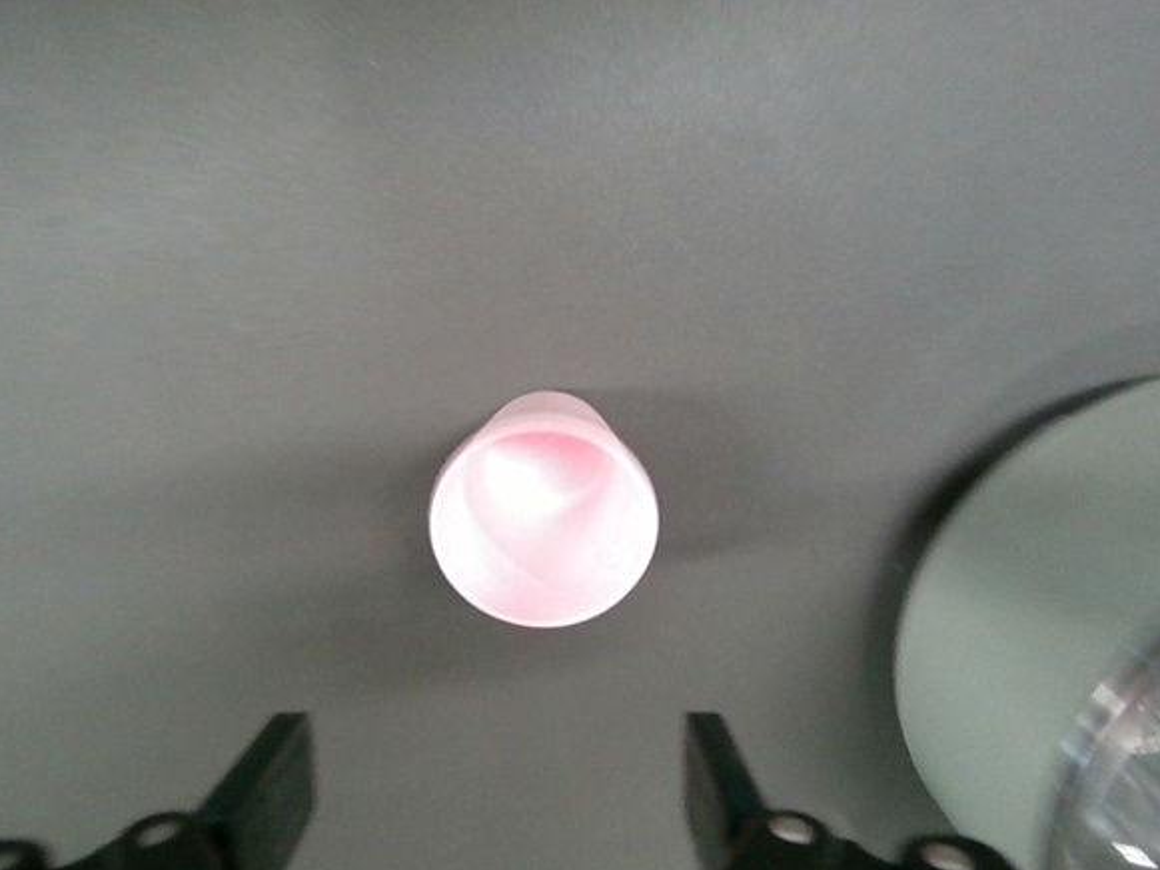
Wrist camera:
The real-world width of the pink cup is close to 72 mm.
A string stretched from the pink cup at pixel column 542, row 509 to the pale round vessel at pixel column 1029, row 599 would measure 180 mm.
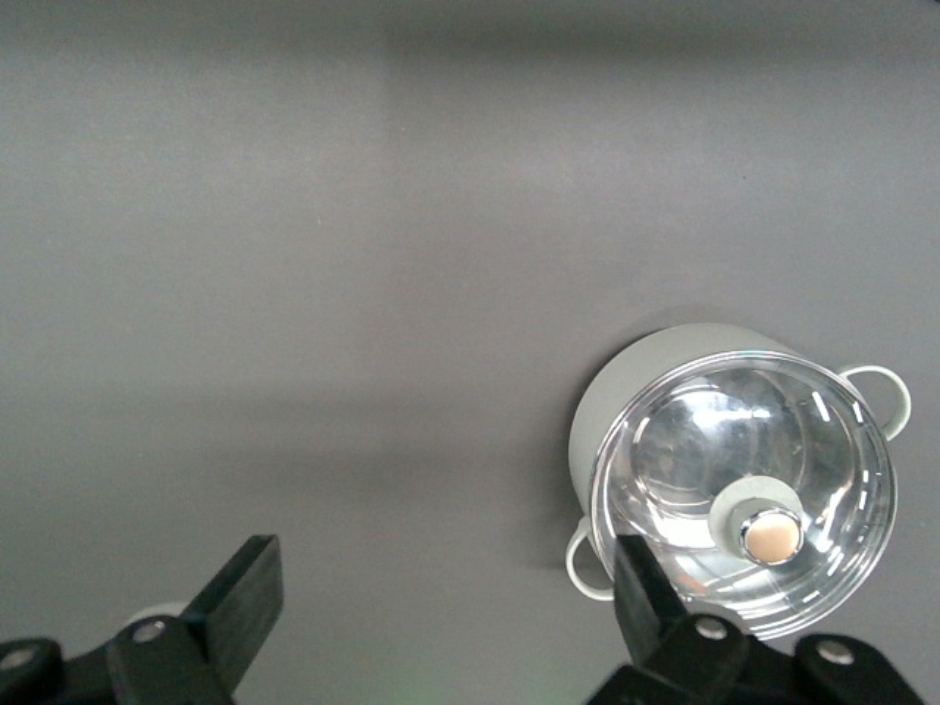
The real-world width of the round knob is close to 40 mm.
